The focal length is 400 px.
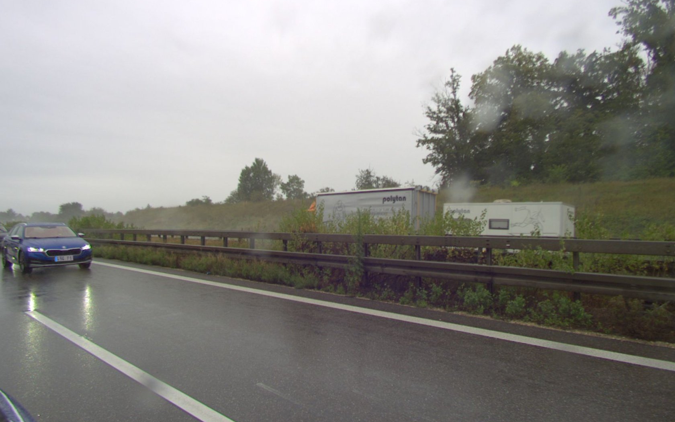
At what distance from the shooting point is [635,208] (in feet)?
88.8

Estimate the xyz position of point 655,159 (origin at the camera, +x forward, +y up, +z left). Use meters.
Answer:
(37.28, 4.62, -29.41)

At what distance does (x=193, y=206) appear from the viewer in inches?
3089

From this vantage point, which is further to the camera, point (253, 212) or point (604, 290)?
point (253, 212)

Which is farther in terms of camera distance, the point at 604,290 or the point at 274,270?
the point at 274,270

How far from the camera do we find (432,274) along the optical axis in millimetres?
7107

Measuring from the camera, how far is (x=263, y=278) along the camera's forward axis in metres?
10.1

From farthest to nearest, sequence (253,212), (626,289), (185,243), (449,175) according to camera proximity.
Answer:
(253,212), (449,175), (185,243), (626,289)

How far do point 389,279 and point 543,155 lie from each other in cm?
4254

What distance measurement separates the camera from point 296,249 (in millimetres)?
10851

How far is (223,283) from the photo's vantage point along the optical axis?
11.1m

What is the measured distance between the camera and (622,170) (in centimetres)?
3480

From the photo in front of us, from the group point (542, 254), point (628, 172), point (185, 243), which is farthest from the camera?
point (628, 172)

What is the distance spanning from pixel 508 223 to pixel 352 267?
42.8ft

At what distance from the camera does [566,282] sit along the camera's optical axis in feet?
19.0

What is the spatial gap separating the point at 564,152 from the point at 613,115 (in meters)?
7.21

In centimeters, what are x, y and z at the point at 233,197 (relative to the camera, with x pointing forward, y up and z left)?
(6879, 228, 1791)

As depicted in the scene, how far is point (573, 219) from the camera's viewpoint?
55.9 feet

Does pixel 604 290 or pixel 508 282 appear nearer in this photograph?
pixel 604 290

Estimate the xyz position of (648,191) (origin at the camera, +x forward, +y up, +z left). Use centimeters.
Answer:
(2897, 138, -2232)

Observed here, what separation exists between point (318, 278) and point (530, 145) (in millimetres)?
44419

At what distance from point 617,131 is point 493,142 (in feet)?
45.4

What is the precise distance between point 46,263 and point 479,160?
1972 inches
